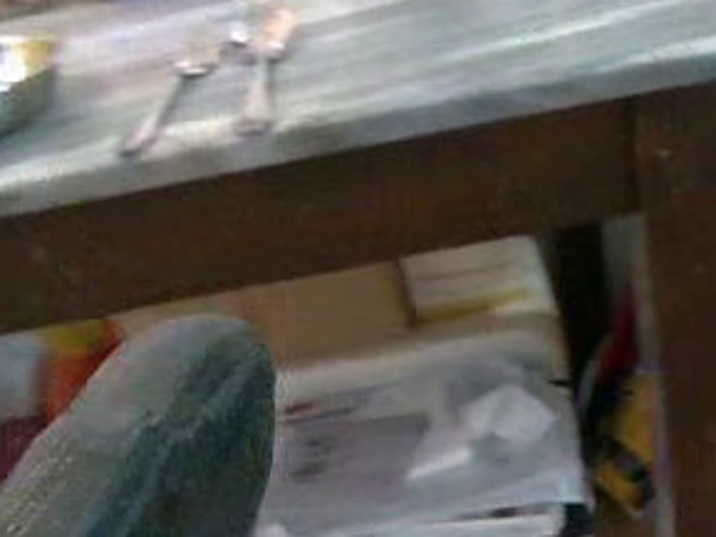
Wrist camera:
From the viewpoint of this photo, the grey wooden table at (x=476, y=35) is twenty-three inches away.
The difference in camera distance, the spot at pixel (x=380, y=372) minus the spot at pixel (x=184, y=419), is thirty-nine inches.
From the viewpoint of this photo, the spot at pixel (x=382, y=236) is twenty-two inches away.
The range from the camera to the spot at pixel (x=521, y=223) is twenty-two inches.
